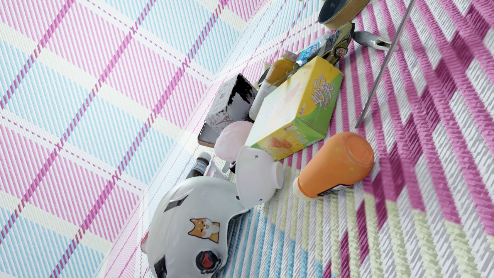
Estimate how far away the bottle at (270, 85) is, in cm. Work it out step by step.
Endpoints: (295, 53), (249, 116)
Real span ≈ 19.3 cm
Span in the image = √((295 - 249)² + (116 - 53)²) = 78 px
Focal length ≈ 350 px
Distance from the camera = focal length · real span / span in the image = 350 · 19.3 / 78 = 86.6 cm
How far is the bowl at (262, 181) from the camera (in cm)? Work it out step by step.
Endpoints: (249, 146), (249, 209)
Real span ≈ 11.5 cm
Span in the image = 209 - 146 = 63 px
Distance from the camera = focal length · real span / span in the image = 350 · 11.5 / 63 = 63.9 cm
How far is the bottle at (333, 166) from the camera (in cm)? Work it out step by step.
Endpoints: (359, 134), (304, 200)
Real span ≈ 12.0 cm
Span in the image = √((359 - 304)² + (200 - 134)²) = 86 px
Distance from the camera = focal length · real span / span in the image = 350 · 12.0 / 86 = 48.8 cm
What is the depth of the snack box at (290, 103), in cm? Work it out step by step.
Endpoints: (318, 56), (274, 160)
Real span ≈ 22.7 cm
Span in the image = √((318 - 274)² + (160 - 56)²) = 113 px
Distance from the camera = focal length · real span / span in the image = 350 · 22.7 / 113 = 70.3 cm
